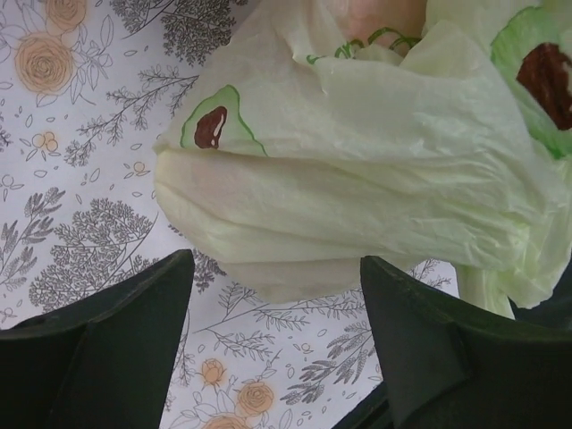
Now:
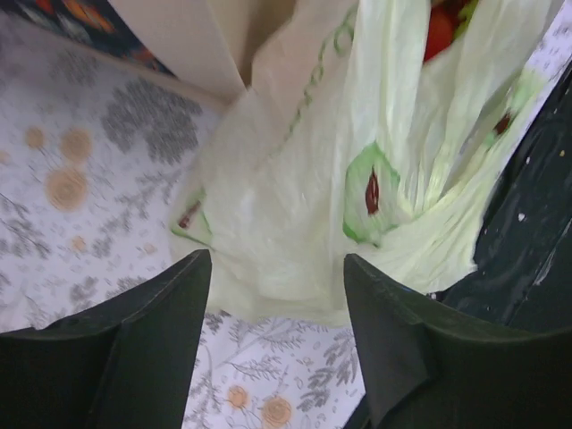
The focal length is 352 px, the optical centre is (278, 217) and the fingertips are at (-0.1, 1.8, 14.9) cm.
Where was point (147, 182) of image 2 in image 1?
[155, 81]
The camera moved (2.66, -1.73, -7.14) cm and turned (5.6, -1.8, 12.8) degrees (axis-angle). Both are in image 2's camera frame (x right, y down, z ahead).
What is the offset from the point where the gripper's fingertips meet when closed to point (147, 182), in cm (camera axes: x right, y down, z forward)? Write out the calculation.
Match in image 1: (155, 81)
Lens distortion: small
Without the rotation = (155, 81) rotated by (-5.6, 1.8, -12.8) degrees = (148, 148)
Parallax in y = 148 − 182 = -34 px
Pixels from centre = 148 − 217 = -69 px
Depth = (focal length × move down − pixels from centre × move ahead) ÷ parallax = (352 × (-1.73) − (-69) × (-7.14)) ÷ (-34) = (-608.96 − 492.66) ÷ (-34) = -1101.62 ÷ (-34) = 32.4 cm
Right of the camera = (x − centre x) × depth ÷ focal length = (147 − 278) × 32.4 ÷ 352 = -12.1 cm
Down from the camera = (y − centre y) × depth ÷ focal length = (182 − 217) × 32.4 ÷ 352 = -3.2 cm
Offset = (right, down, depth) − fingertips = (-12.1, -3.2, 32.4) − (-0.1, 1.8, 14.9) = (-12.0, -5.0, 17.5) cm
Between the fingers? no
